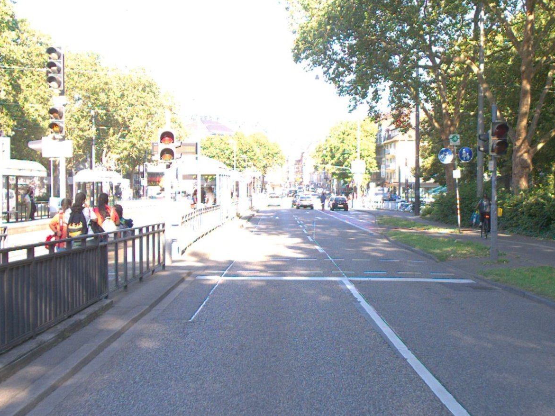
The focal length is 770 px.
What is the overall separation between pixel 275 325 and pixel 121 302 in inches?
108

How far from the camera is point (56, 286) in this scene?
27.6 feet

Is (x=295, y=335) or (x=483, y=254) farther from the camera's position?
(x=483, y=254)

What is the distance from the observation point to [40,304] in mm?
7832

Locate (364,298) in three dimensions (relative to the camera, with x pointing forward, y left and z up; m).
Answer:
(12.39, -1.40, -1.39)

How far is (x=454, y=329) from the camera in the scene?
932 centimetres

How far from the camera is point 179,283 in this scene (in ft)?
45.4

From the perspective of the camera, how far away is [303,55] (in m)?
37.9

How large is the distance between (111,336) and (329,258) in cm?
1182

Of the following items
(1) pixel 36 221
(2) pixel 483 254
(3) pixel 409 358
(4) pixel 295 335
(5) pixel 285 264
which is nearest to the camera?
(3) pixel 409 358

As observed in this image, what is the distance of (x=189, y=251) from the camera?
68.4 ft

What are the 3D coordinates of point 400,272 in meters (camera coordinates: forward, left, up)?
(16.73, -2.71, -1.34)

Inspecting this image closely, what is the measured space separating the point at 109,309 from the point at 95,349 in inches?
102

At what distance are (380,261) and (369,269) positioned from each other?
6.58 feet

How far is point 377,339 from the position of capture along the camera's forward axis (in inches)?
345

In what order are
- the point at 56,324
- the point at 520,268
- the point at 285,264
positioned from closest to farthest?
1. the point at 56,324
2. the point at 520,268
3. the point at 285,264

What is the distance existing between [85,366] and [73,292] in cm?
201

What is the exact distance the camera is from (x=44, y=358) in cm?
739

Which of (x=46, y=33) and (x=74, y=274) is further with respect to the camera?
(x=46, y=33)

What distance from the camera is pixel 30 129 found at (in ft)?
223

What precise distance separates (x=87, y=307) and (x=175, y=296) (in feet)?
9.53

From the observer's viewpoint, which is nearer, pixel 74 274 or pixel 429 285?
pixel 74 274

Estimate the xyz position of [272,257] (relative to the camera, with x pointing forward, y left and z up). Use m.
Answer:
(20.51, 0.12, -1.27)
